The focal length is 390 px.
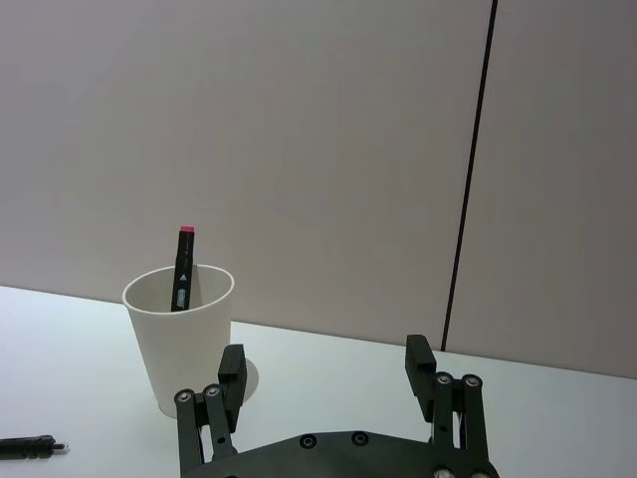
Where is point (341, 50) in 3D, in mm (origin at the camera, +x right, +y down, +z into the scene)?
(23, -170, 351)

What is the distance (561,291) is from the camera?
38.1 centimetres

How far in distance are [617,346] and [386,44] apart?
0.37 metres

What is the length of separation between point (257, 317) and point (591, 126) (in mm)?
389

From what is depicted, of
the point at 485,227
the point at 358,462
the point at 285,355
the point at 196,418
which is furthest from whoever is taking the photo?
the point at 285,355

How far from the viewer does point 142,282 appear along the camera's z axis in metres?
0.34

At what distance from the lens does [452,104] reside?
345 mm

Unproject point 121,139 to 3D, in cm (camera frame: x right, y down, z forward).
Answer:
(-21.7, -11.2, 43.6)

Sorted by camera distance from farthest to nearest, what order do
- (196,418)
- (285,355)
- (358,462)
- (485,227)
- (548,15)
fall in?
1. (285,355)
2. (485,227)
3. (548,15)
4. (196,418)
5. (358,462)

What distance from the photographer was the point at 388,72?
34.8cm

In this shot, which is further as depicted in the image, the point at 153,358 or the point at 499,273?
the point at 499,273

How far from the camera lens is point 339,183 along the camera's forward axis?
39.7cm

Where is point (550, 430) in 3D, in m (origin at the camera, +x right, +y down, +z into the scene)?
(0.203, 0.166, 0.336)

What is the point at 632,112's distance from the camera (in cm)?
31.3

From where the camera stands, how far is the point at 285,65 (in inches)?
14.46

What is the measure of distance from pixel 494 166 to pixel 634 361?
247mm

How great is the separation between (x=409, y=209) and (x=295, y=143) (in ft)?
0.43

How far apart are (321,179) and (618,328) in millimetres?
326

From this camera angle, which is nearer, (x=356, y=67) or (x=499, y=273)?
(x=356, y=67)

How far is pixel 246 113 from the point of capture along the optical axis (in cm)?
39.3

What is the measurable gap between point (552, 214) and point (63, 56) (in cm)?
52.1

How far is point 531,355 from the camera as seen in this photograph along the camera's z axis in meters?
0.41

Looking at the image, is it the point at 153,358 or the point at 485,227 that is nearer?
the point at 153,358
